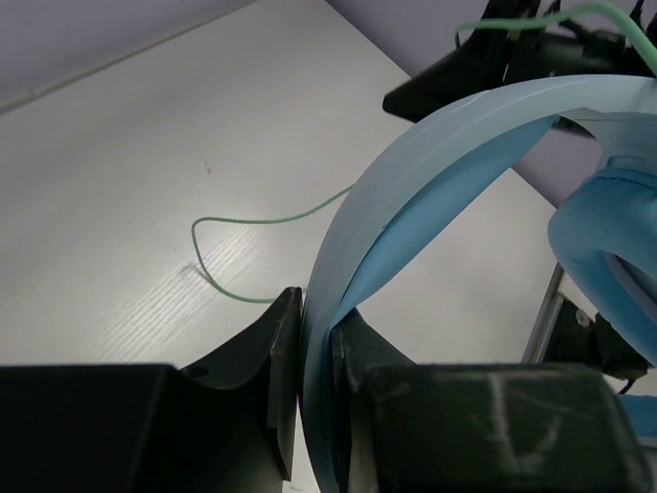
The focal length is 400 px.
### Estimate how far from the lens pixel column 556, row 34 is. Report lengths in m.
From the lens, pixel column 556, row 34 is about 0.241 meters away.

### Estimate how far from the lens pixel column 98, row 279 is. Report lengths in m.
From the lens, pixel column 98, row 279 is about 0.415 meters away.

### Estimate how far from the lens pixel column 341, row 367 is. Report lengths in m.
From the lens, pixel column 341, row 367 is about 0.078 meters away.

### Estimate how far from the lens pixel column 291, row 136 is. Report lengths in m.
From the lens, pixel column 291, row 136 is about 0.595 meters away.

